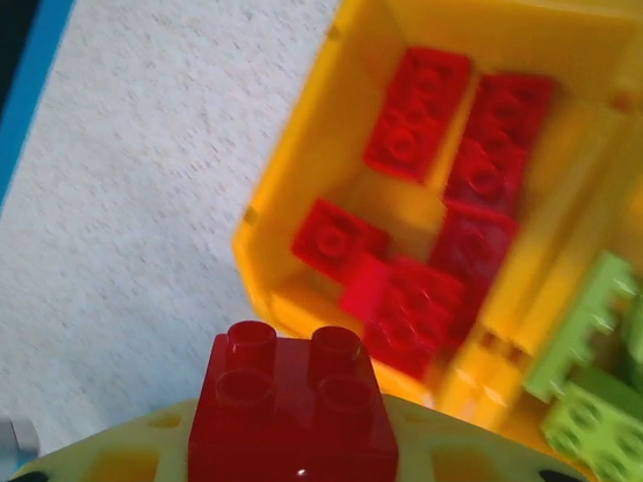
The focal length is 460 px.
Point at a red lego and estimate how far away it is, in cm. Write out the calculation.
Pixel: (293, 445)
Edge pixels: (193, 424), (389, 424)
Size in pixels = 389 − 193 = 196 px
Real size ≈ 3.1 cm
Depth = focal length × real size ÷ size in pixels = 460 × 3.1 ÷ 196 = 7.3 cm
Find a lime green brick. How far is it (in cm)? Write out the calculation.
Pixel: (612, 280)
Edge pixels: (542, 400), (626, 261)
Size in pixels = √((626 − 542)² + (400 − 261)²) = 162 px
Real size ≈ 6.4 cm
Depth = focal length × real size ÷ size in pixels = 460 × 6.4 ÷ 162 = 18.2 cm
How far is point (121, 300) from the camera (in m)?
0.361
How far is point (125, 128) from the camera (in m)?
0.379
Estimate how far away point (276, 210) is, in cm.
21.1
